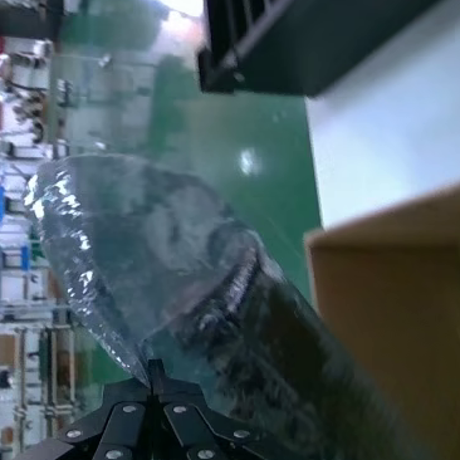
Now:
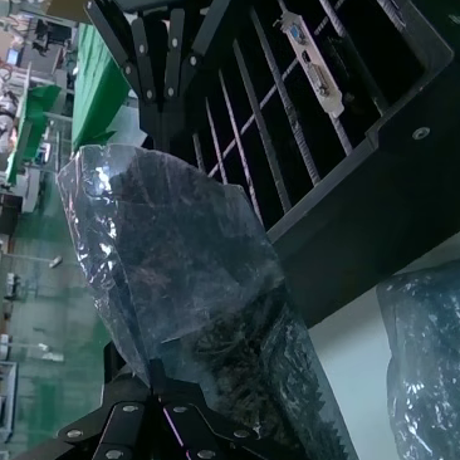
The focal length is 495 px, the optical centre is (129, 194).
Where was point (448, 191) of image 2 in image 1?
out of view
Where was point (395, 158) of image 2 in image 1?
out of view
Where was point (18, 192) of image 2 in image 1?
out of view
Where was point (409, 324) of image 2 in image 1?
out of view
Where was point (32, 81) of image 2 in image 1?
out of view
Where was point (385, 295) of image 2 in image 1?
out of view
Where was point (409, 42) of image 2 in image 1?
out of view
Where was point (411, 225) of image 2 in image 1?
out of view
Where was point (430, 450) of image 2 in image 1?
out of view
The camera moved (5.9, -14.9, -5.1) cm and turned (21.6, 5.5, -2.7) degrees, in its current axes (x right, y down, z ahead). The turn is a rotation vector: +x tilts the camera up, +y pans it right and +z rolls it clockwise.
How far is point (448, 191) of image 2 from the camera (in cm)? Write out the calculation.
Match in image 1: out of view, so can't triangulate
Estimated depth: about 35.6 cm
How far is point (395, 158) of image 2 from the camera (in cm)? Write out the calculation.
Match in image 1: out of view, so can't triangulate
Estimated depth: about 32.3 cm
